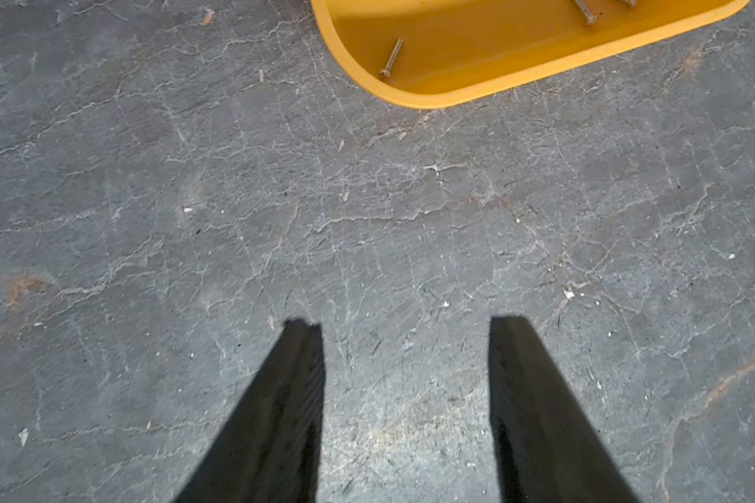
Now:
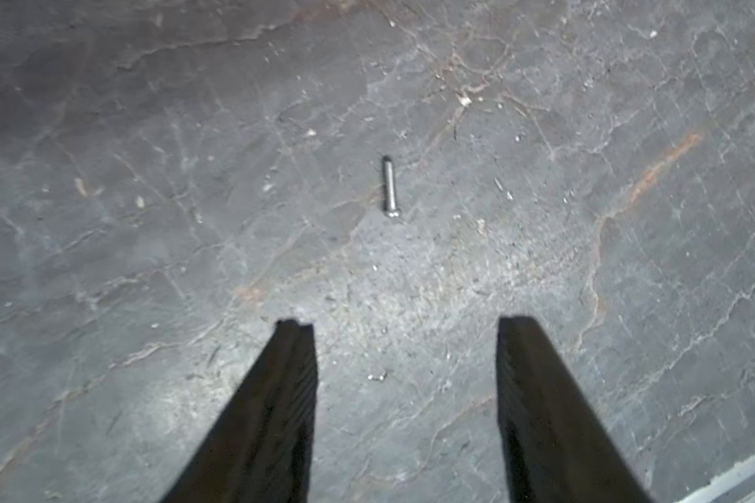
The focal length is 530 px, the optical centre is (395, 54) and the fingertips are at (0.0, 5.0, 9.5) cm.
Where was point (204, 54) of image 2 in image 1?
[374, 227]
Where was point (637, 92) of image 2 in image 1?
[714, 307]
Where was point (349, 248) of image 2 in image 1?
[463, 411]
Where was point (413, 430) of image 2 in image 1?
out of view
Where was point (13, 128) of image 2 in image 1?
[232, 269]
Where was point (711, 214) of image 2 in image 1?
out of view
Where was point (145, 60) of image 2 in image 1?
[332, 226]
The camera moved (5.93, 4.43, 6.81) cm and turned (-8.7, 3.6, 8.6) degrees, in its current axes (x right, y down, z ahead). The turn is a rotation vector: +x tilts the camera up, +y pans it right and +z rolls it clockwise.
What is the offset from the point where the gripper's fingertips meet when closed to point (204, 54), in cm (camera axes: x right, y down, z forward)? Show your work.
Match in image 1: (374, 227)
Lens distortion: small
Corrected for the turn = (374, 227) rotated by (8.7, -3.6, -8.6) degrees = (361, 146)
Parallax in x = 361 - 204 = 157 px
Pixels from centre = 361 - 395 = -34 px
Depth = (focal length × move right - pixels from centre × move ahead) / parallax = (530 × 5.93 - (-34) × 6.81) / 157 = (3142.9 - (-231.54)) / 157 = 3374.44 / 157 = 21.5 cm
Right of the camera = (x - centre x) × depth / focal length = (204 - 395) × 21.5 / 530 = -7.7 cm
Down from the camera = (y - centre y) × depth / focal length = (54 - 54) × 21.5 / 530 = 0.0 cm
Offset = (right, down, depth) - fingertips = (-7.7, 0.0, 21.5) - (0.0, 5.0, 9.5) = (-7.7, -5.0, 12.0) cm
Would the fingertips close on that exact spot? no
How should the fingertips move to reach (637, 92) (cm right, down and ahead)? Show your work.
Match in image 1: (714, 307)
Lens distortion: small, but non-square pixels can throw off triangulation
Depth by eye ≈ 27.2 cm
Right of the camera ≈ 12.4 cm
Down from the camera ≈ 1.8 cm
Offset = (right, down, depth) - fingertips = (12.4, 1.8, 27.2) - (0.0, 5.0, 9.5) = (12.4, -3.2, 17.7) cm
Would the fingertips close on that exact spot? no
